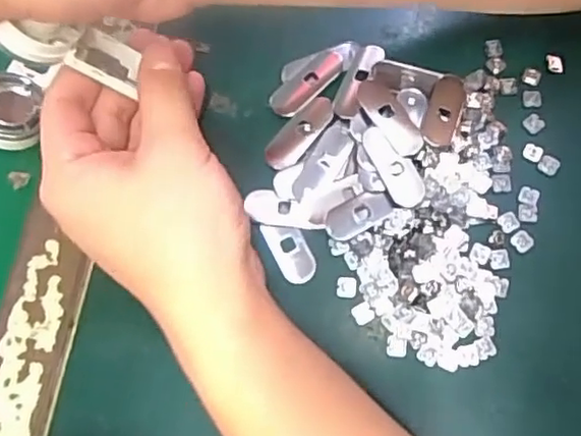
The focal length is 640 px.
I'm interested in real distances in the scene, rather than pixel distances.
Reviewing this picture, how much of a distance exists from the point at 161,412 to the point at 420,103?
0.707 ft

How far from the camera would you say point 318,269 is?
0.343m

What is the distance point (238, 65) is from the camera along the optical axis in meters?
0.390

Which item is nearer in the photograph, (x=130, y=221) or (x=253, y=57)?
(x=130, y=221)

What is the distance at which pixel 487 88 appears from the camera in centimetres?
36.1

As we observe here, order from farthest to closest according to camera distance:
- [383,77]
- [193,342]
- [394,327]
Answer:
[383,77] > [394,327] > [193,342]

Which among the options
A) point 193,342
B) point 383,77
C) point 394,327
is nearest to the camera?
point 193,342

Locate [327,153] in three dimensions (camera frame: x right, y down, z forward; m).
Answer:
(0.021, -0.036, 0.360)

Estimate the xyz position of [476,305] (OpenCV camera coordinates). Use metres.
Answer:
(0.097, 0.045, 0.326)

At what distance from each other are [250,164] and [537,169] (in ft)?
0.526

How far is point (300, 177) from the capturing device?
0.355 m

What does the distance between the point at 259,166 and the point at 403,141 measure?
82 mm

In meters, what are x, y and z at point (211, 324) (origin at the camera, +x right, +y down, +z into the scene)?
(-0.033, 0.045, 0.279)

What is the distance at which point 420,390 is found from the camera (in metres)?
0.316

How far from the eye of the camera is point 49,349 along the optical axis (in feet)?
1.141

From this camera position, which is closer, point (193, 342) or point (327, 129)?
point (193, 342)

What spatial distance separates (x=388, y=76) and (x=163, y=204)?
153 millimetres

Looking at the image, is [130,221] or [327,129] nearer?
[130,221]

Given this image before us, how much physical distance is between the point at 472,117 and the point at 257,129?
123mm

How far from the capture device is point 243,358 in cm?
27.5

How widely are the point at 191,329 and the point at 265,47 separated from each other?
0.191 m

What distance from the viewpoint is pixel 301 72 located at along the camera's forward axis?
0.378m

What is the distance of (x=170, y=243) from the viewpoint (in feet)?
0.923
